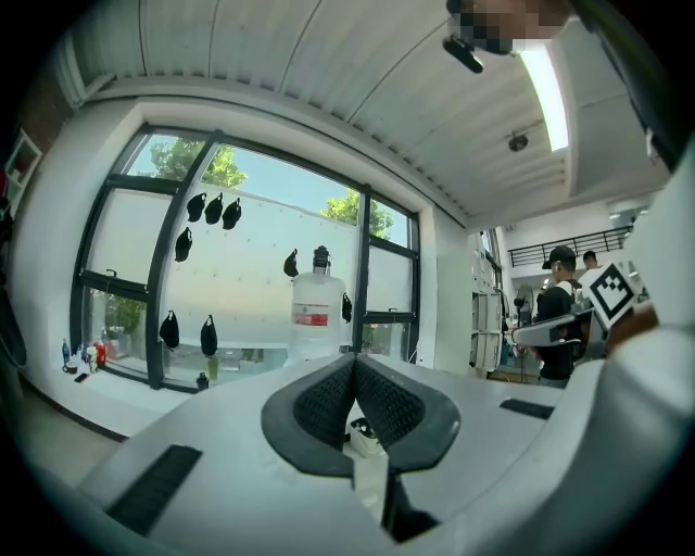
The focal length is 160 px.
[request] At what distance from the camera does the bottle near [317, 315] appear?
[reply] 2.4 feet
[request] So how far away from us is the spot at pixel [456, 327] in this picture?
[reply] 5.1 feet
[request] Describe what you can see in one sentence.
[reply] A gripper with dark, textured fingers is in front of a large window with black items hanging in front of it, while people stand in the room on the right.
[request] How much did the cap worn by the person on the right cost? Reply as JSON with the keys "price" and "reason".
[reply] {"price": null, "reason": "I can't tell what the cap cost from a photo."}
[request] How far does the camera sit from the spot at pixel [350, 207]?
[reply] 5.7 feet
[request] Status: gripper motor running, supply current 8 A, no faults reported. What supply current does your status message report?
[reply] The reported supply current is 8 A.
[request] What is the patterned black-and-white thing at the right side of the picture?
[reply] It is a square marker, like a fiducial tag.
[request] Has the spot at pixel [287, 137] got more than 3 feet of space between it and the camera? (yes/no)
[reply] yes
